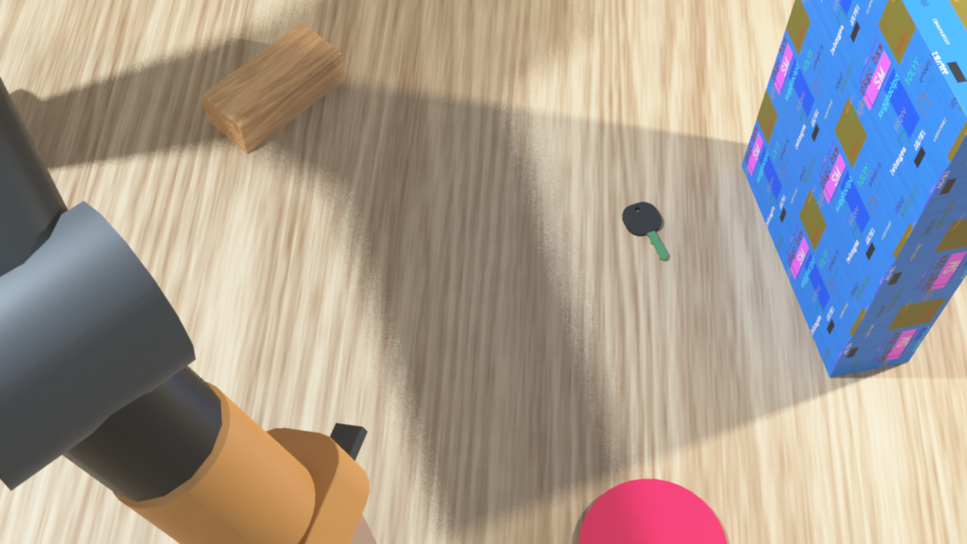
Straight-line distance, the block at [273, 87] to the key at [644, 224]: 30.8 centimetres.
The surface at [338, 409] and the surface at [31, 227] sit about 44.8 centimetres from each other.
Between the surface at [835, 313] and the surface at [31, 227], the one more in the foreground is the surface at [31, 227].
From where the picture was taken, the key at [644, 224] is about 92.1 centimetres away.
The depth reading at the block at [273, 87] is 94.8 centimetres.
